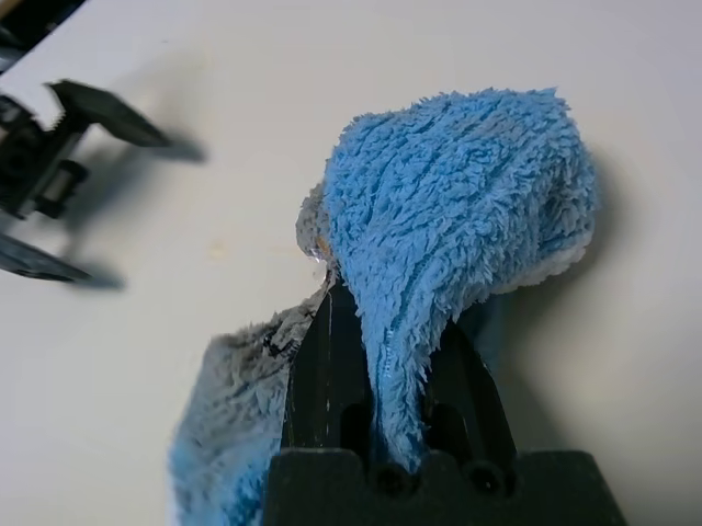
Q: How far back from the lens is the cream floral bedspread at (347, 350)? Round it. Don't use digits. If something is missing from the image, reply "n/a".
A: n/a
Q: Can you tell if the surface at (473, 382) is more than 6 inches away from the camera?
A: No.
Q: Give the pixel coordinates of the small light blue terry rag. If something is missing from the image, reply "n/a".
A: (461, 219)
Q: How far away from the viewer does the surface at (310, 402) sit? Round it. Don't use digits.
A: Three inches.
